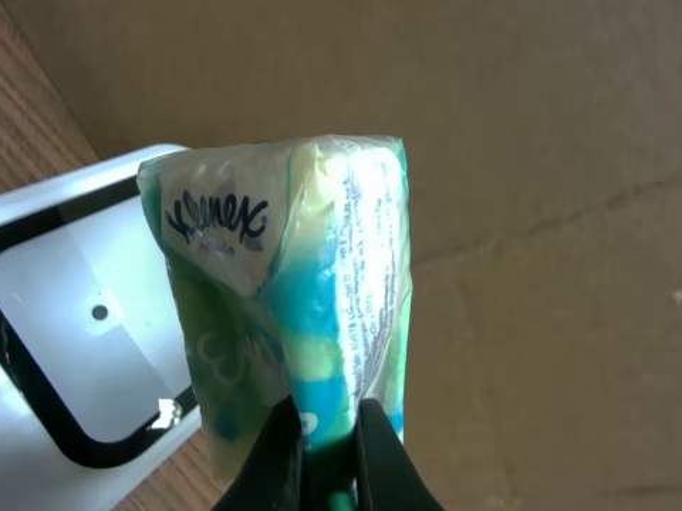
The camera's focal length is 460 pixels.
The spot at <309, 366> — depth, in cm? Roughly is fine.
8 cm
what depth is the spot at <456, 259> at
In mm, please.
214 mm
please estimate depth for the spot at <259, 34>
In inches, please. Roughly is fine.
8 in
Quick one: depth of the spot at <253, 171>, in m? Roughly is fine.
0.08 m
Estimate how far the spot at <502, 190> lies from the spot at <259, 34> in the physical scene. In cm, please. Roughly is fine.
13 cm
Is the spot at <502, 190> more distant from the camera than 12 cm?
Yes
